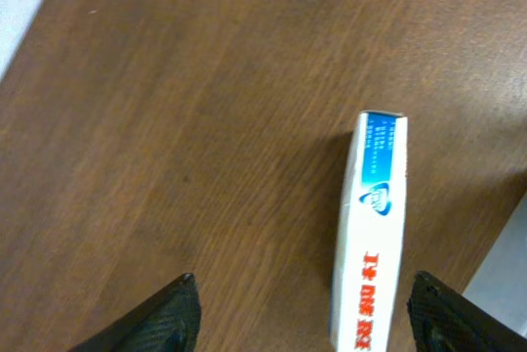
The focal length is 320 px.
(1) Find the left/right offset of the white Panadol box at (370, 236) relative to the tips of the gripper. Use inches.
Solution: 1.3 inches to the right
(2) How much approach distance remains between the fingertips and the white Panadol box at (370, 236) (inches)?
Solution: 2.3 inches
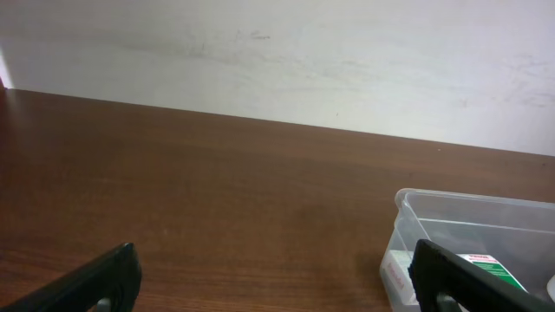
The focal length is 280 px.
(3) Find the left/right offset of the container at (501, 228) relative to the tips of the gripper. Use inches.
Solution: 9.5 inches to the right
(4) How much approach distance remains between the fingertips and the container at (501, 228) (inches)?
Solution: 6.5 inches
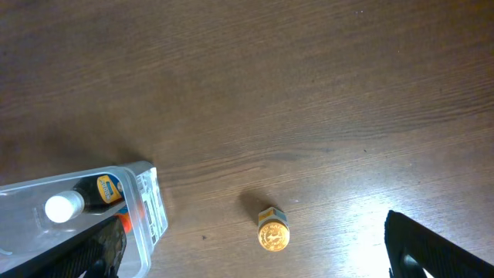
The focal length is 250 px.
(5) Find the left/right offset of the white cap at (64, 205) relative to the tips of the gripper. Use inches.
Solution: 7.4 inches to the left
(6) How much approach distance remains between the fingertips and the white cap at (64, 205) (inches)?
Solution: 5.2 inches
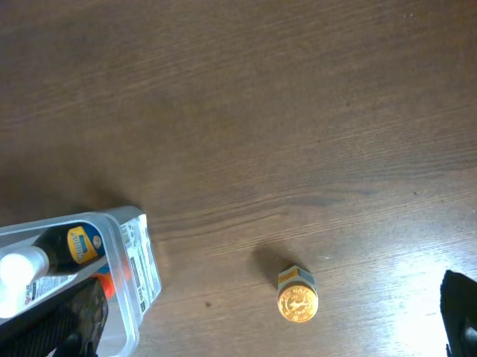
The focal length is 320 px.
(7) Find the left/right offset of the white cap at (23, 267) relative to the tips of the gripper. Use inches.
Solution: 7.5 inches to the left
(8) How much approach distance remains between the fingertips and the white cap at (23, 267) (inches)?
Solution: 5.1 inches
